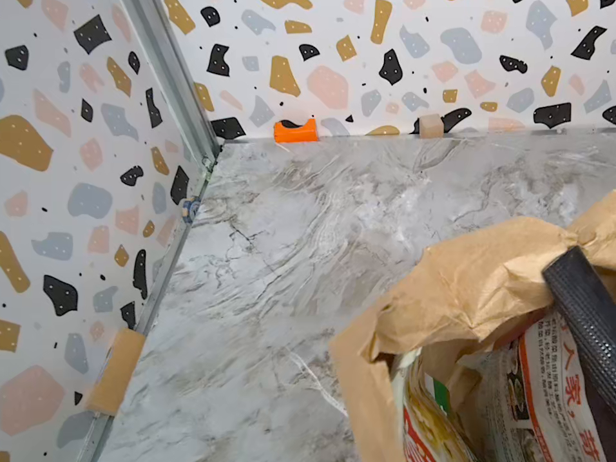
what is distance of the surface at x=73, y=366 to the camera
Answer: 46.4 centimeters.
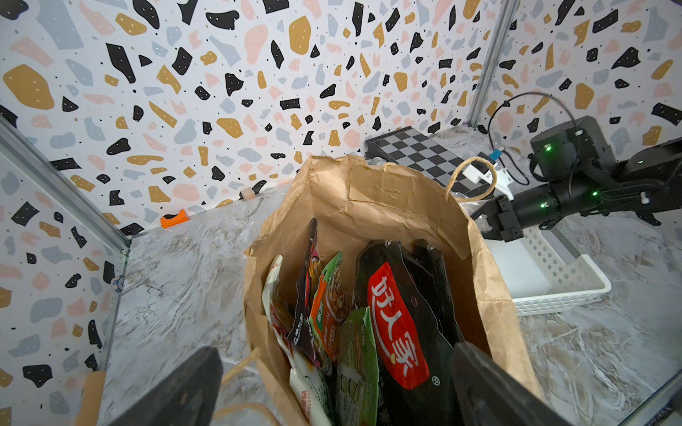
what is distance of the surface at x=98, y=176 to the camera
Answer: 51.7 centimeters.
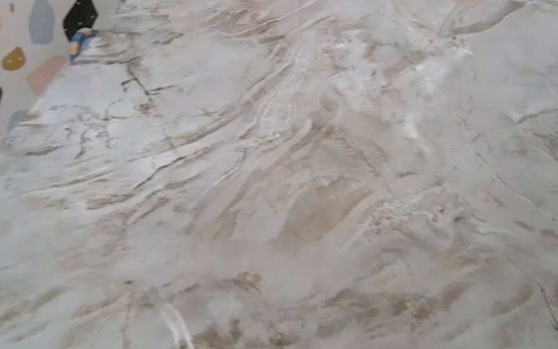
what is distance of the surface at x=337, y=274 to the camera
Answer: 21.4 centimeters.
